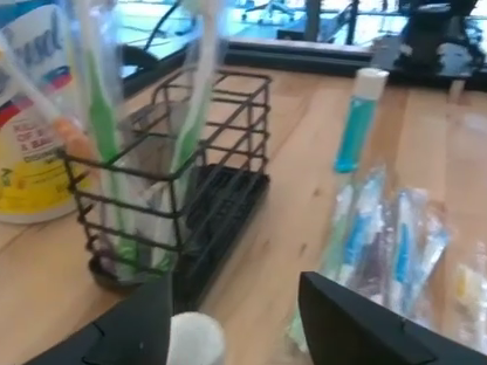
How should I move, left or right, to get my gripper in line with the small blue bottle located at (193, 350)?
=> Left, judging by the image.
